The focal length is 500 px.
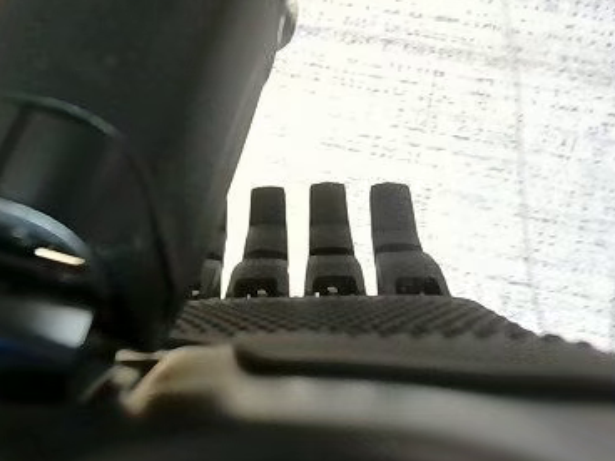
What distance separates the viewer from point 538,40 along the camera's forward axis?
1.757 feet

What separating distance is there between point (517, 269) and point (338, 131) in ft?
0.809

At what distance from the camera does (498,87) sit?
0.546 m

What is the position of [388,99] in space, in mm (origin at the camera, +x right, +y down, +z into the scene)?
(88, -144, 550)

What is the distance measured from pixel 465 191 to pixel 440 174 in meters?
0.032

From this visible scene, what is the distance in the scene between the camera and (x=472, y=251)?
1.926ft

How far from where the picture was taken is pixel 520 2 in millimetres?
527

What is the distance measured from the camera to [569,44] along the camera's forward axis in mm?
536

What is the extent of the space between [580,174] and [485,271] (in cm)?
14.1

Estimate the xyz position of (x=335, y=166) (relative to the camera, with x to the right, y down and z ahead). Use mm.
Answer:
(31, -73, 566)

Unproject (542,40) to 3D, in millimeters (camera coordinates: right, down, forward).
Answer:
(241, -198, 536)

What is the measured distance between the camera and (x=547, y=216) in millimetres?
577

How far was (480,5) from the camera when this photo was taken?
0.528 metres

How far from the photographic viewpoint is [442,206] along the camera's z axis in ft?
1.889

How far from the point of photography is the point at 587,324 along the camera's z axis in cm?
60.7
